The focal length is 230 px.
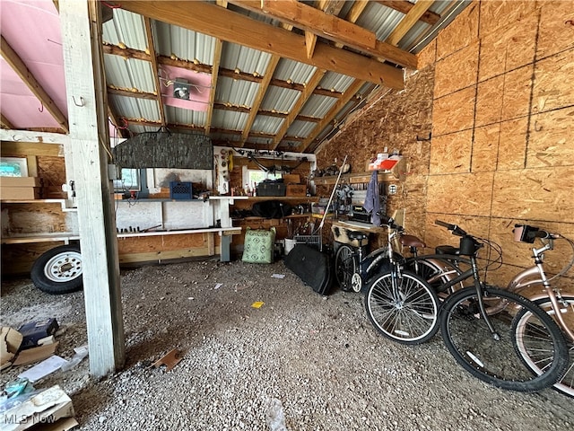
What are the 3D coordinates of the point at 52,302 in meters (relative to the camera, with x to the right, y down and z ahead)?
(-3.04, 1.12, 2.97)

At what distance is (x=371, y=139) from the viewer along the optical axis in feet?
12.8

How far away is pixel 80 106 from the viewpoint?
1.53m

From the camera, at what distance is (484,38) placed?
2518 mm

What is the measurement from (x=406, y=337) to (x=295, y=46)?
10.9ft

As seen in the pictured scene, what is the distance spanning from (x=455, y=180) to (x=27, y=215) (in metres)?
6.41

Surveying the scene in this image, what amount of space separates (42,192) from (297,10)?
4628mm

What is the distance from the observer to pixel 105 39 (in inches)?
96.1

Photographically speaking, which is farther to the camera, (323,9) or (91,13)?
(323,9)

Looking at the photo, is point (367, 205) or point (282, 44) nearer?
point (282, 44)

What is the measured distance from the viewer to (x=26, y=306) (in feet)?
9.39

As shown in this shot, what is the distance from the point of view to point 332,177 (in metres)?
4.80

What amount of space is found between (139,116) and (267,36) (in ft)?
8.33

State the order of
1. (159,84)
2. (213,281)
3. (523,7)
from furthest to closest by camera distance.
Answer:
(213,281) → (159,84) → (523,7)

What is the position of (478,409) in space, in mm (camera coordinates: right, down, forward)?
(1285, 1303, 1536)

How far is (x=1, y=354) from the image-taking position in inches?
72.8

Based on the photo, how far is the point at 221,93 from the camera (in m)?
3.45

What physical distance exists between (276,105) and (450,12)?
243 cm

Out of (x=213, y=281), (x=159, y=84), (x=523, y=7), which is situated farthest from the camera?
(x=213, y=281)

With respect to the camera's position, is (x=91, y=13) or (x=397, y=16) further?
(x=397, y=16)

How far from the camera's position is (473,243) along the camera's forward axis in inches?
76.2

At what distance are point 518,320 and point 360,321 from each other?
1306 mm

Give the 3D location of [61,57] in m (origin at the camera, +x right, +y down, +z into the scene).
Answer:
(-2.47, -1.72, 2.51)
